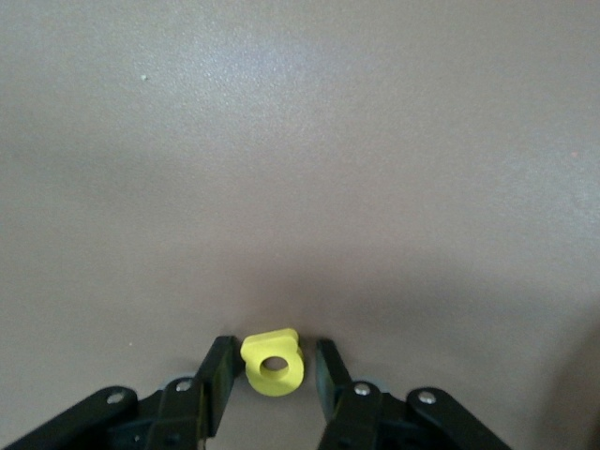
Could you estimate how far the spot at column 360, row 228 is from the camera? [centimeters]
Its depth is about 14.9 centimeters.

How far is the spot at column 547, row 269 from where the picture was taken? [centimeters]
I'd say 14.8 centimeters.

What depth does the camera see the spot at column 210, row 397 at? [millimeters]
Estimated at 123 millimeters.

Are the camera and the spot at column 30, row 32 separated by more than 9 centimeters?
yes

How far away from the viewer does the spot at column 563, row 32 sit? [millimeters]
About 139 millimeters.

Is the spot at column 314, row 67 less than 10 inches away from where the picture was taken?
yes

